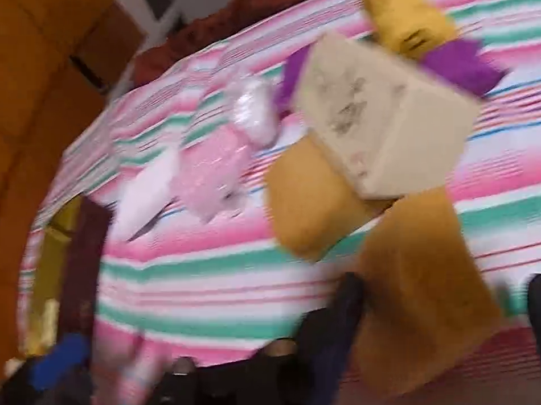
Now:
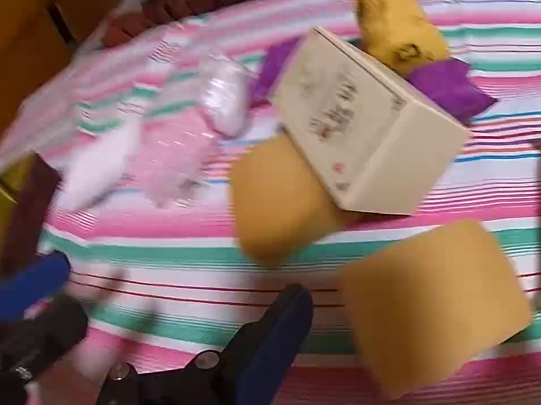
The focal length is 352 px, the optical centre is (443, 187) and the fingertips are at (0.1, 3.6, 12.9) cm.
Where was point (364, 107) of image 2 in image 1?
[372, 98]
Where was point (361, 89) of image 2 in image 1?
[369, 81]
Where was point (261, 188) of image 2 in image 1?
[293, 189]
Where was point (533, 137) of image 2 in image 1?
out of view
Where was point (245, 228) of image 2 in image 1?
[282, 228]
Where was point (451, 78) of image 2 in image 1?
[461, 57]
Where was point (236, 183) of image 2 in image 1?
[271, 188]
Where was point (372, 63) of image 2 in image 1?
[380, 56]
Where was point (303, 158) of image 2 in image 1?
[326, 154]
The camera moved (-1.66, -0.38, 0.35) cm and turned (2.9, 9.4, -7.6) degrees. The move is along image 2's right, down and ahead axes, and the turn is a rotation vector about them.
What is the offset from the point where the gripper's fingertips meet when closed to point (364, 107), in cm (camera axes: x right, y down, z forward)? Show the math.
In image 1: (372, 98)
Lens distortion: small
Corrected for the turn = (372, 98) rotated by (-2.9, -9.4, 7.6) degrees = (323, 100)
Parallax in x = 323 − 364 = -41 px
Pixels from centre = 323 − 443 = -120 px
Depth = (focal length × move right − pixels from centre × move ahead) ÷ parallax = (352 × (-1.66) − (-120) × 0.35) ÷ (-41) = (-584.32 − (-42)) ÷ (-41) = -542.32 ÷ (-41) = 13.2 cm
Right of the camera ≈ -3.1 cm
Down from the camera ≈ -3.1 cm
Offset = (right, down, depth) − fingertips = (-3.1, -3.1, 13.2) − (0.1, 3.6, 12.9) = (-3.2, -6.7, 0.3) cm
Between the fingers? no
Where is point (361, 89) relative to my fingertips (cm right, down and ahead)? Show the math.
In image 1: (369, 81)
Lens distortion: small
Corrected for the turn = (369, 81) rotated by (-2.9, -9.4, 7.6) degrees = (322, 83)
Parallax in x = 322 − 361 = -39 px
Pixels from centre = 322 − 443 = -121 px
Depth = (focal length × move right − pixels from centre × move ahead) ÷ parallax = (352 × (-1.66) − (-121) × 0.35) ÷ (-39) = (-584.32 − (-42.35)) ÷ (-39) = -541.97 ÷ (-39) = 13.9 cm
Right of the camera ≈ -3.4 cm
Down from the camera ≈ -4.1 cm
Offset = (right, down, depth) − fingertips = (-3.4, -4.1, 13.9) − (0.1, 3.6, 12.9) = (-3.5, -7.7, 1.0) cm
Between the fingers? no
